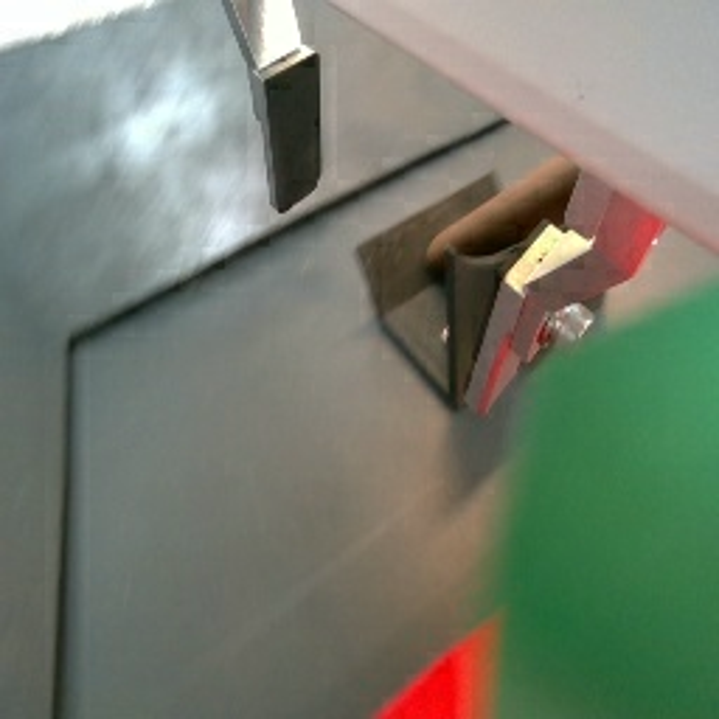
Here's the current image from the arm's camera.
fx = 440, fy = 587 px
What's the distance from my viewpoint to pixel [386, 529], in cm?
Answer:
20.7
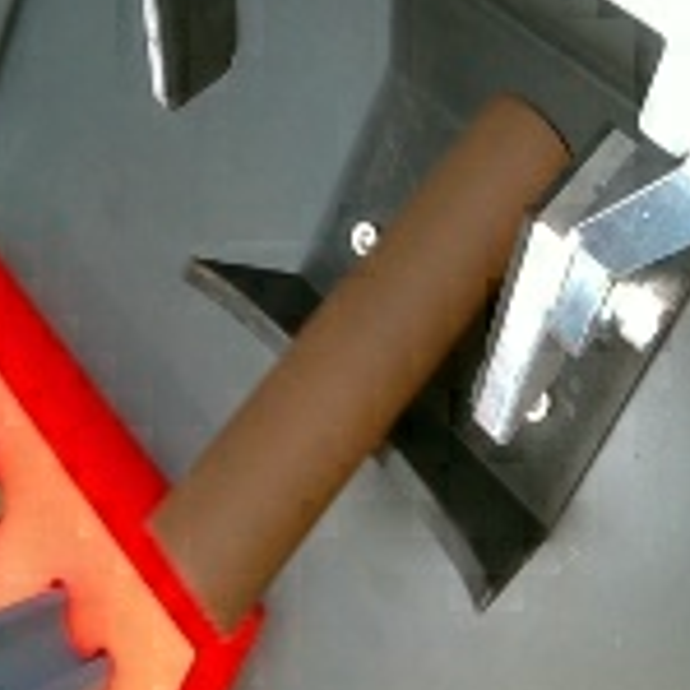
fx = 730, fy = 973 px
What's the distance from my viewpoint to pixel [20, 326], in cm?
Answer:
35.0
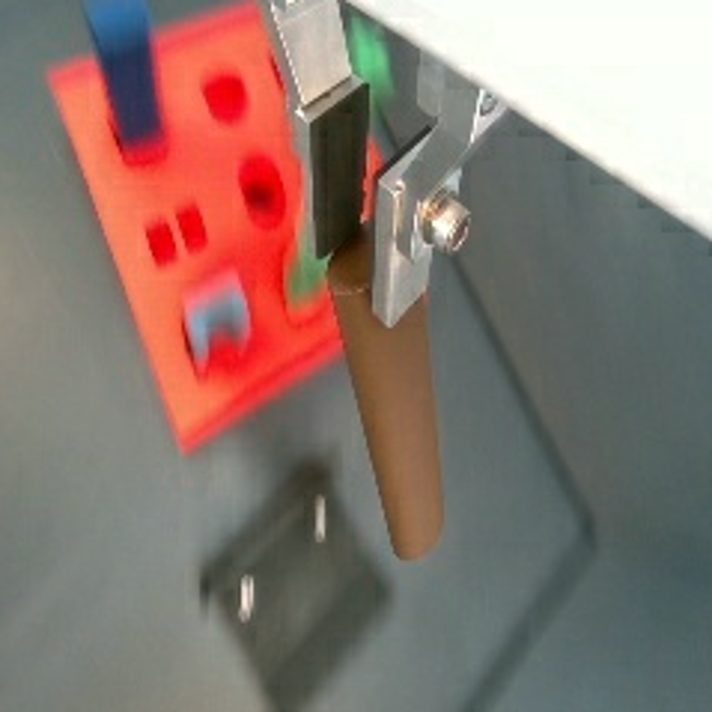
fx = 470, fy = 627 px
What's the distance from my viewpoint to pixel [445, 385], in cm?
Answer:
46.3
